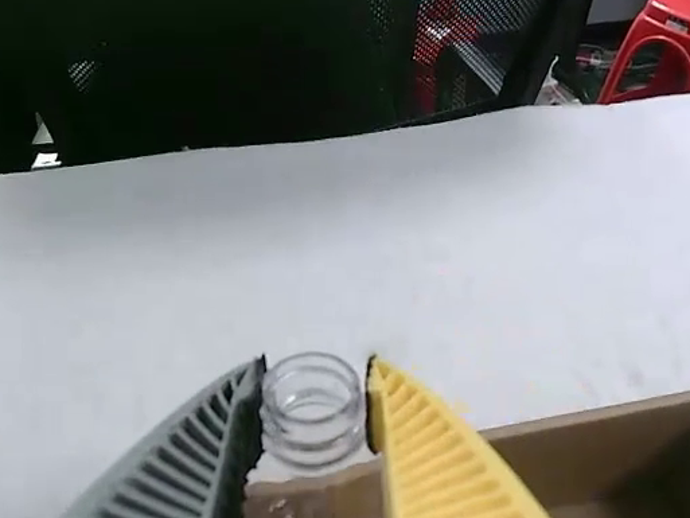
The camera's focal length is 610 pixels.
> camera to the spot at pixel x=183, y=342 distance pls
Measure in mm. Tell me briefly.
About 283 mm from the camera.
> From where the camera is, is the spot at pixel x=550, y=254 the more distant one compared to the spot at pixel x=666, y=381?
Yes
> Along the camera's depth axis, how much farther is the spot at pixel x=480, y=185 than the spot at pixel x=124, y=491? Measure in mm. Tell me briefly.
Something like 314 mm.
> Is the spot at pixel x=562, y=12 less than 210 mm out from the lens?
No
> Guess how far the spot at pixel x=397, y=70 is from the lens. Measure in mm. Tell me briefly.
Maybe 470 mm.
